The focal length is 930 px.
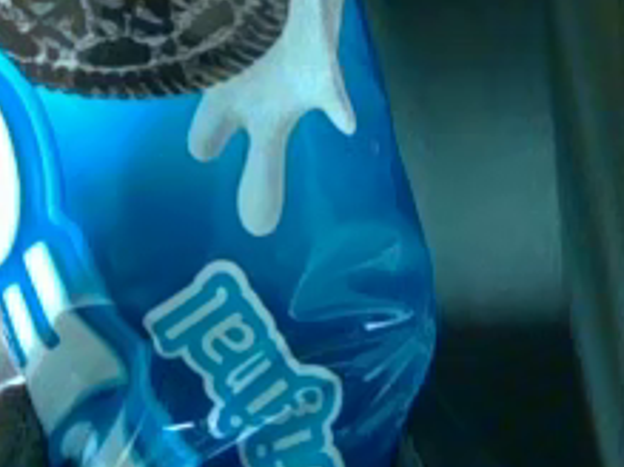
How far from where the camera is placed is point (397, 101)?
198mm

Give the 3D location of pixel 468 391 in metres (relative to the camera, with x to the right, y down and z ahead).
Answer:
(0.033, 0.034, 0.214)

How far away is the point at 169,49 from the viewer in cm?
7.5

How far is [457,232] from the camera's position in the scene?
0.674 ft

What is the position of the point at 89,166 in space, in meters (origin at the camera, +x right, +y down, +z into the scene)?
(-0.018, -0.006, 0.075)

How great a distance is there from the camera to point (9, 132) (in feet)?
0.245

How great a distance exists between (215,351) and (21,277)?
0.69 inches

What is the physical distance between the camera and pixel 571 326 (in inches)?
8.12

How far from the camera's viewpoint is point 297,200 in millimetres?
79

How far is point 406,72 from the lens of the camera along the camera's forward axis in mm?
196

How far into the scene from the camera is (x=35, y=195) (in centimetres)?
7.5

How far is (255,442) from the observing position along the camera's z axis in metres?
0.079

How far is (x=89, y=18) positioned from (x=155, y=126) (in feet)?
0.034

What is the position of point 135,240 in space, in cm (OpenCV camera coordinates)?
(-1.5, 0.1, 7.7)

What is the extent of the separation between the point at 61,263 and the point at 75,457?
17 millimetres

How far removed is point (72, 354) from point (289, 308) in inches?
0.74
